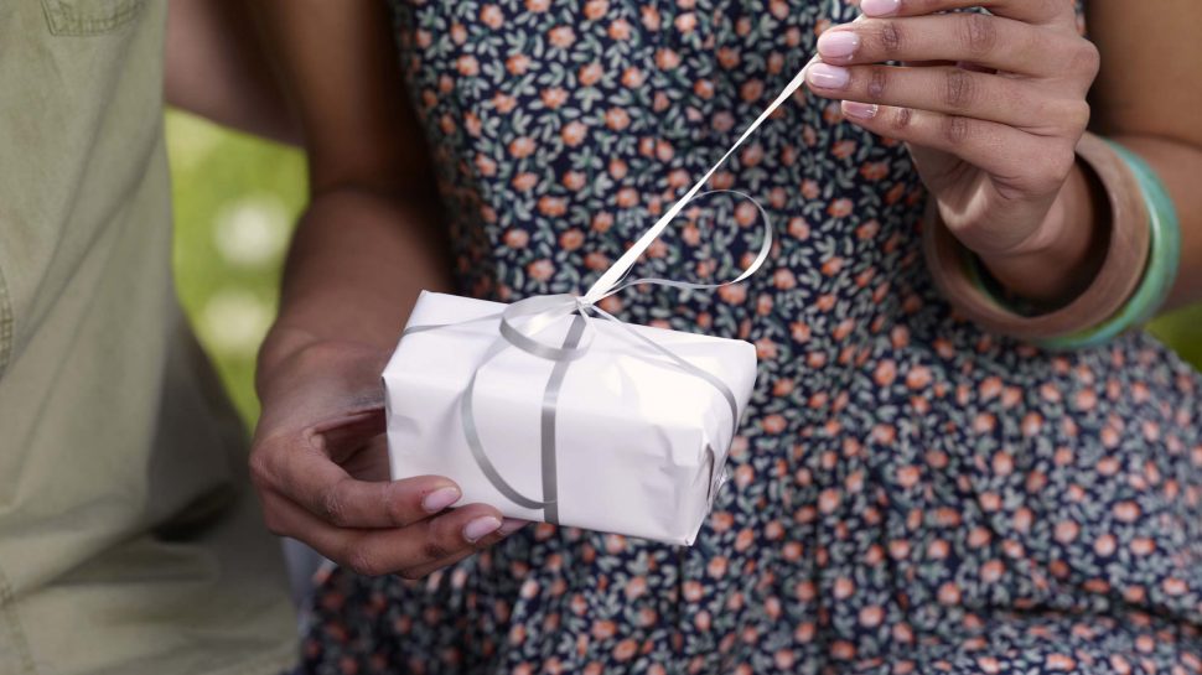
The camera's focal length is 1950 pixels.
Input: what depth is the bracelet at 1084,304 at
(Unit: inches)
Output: approx. 26 in
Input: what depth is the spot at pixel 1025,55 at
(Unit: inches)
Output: approx. 23 in
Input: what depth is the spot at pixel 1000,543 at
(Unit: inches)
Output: approx. 27 in
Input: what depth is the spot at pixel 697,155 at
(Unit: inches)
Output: approx. 28 in
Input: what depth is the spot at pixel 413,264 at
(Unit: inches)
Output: approx. 30 in
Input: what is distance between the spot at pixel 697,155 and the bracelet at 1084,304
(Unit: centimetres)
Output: approx. 15 cm
